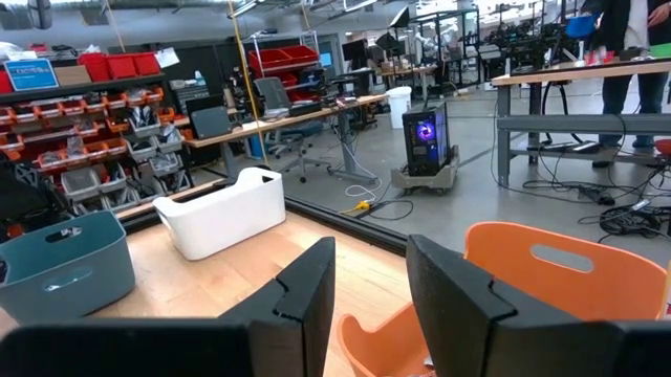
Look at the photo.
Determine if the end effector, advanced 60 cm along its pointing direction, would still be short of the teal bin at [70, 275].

No.

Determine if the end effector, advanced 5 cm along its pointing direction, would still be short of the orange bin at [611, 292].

Yes.

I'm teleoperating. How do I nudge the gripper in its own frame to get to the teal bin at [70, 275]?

32.9 cm left / 17.9 cm down / 24.3 cm forward.

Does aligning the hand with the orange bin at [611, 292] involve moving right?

Yes.

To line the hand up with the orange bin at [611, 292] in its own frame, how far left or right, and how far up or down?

19.6 cm right / 10.5 cm down.

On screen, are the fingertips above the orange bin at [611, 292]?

Yes.

